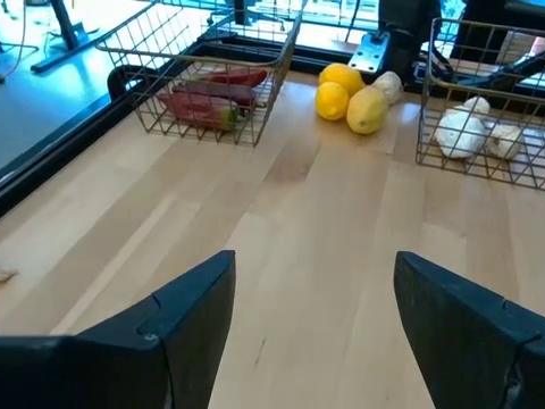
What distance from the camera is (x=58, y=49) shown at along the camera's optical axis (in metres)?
2.87

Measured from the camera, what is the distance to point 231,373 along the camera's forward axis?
28.4cm

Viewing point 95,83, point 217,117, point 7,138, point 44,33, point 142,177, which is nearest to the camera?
point 142,177

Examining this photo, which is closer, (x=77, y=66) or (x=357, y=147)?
(x=357, y=147)

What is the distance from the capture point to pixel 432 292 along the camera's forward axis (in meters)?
0.08

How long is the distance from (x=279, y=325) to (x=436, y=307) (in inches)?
9.66

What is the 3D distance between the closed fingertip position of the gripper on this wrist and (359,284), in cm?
24.6

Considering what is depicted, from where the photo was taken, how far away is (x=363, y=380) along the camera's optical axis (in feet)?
0.92

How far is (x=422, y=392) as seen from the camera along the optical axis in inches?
10.75

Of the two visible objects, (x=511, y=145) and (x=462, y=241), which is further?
(x=511, y=145)

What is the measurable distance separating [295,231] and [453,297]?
0.31 m

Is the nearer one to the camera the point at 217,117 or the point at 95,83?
the point at 217,117

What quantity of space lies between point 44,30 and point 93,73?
99.5 centimetres

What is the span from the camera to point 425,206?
41.7cm

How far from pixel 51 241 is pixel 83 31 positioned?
11.177 feet

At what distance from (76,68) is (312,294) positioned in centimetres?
294.2

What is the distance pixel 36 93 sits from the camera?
240.1 centimetres

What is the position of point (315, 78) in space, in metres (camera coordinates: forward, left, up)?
(0.639, -0.074, 0.218)

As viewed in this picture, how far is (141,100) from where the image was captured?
1.848ft

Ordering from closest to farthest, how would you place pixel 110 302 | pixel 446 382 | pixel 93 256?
pixel 446 382 < pixel 110 302 < pixel 93 256

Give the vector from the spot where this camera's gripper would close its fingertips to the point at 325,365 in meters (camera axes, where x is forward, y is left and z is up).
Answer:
(0.178, -0.029, -0.107)

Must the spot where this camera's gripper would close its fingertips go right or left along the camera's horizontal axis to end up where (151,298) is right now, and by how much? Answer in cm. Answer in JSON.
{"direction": "left", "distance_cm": 3.7}

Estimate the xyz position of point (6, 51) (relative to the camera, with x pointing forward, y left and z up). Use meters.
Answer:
(2.831, 2.030, 1.165)

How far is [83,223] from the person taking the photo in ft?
1.28

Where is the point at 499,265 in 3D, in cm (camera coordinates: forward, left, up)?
(35.7, -22.5, -6.0)

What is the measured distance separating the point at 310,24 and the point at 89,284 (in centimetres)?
68.1

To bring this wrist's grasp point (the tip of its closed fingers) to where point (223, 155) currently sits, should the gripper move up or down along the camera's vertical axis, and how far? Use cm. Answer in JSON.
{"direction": "up", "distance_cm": 8.4}
